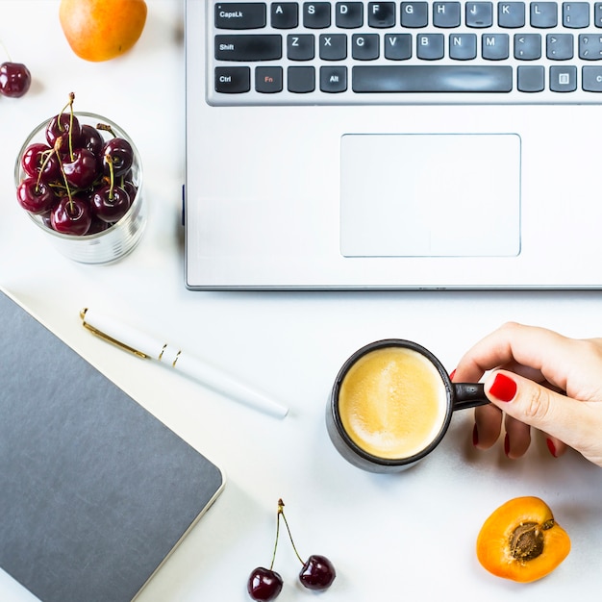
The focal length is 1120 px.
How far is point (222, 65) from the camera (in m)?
0.638
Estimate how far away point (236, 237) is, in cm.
65.4
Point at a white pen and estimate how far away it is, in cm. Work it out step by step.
Position in the image: (178, 362)
Opposite edges: (80, 313), (286, 413)
Span in the image = √((286 − 80)² + (413 − 313)²) = 229 px
Actual span ≈ 13.7 cm
Depth = focal length × actual span / span in the image = 1120 × 13.7 / 229 = 67.0 cm
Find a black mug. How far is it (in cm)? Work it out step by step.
Position in the image: (393, 406)
Opposite edges: (330, 437), (476, 383)
Span in the image = √((476 − 330)² + (437 − 383)²) = 156 px
Actual span ≈ 8.8 cm
Depth = focal length × actual span / span in the image = 1120 × 8.8 / 156 = 63.2 cm
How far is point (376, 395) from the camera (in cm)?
63.3
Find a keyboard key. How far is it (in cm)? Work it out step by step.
Position in the image: (433, 78)
Opposite edges: (352, 78), (512, 78)
Span in the image = 512 − 352 = 160 px
Actual span ≈ 9.1 cm
Depth = focal length × actual span / span in the image = 1120 × 9.1 / 160 = 63.7 cm
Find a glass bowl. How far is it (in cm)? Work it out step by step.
Position in the image: (116, 231)
Opposite edges: (74, 112), (112, 260)
Span in the image = √((112 − 74)² + (260 − 112)²) = 153 px
Actual span ≈ 8.9 cm
Depth = focal length × actual span / span in the image = 1120 × 8.9 / 153 = 65.2 cm
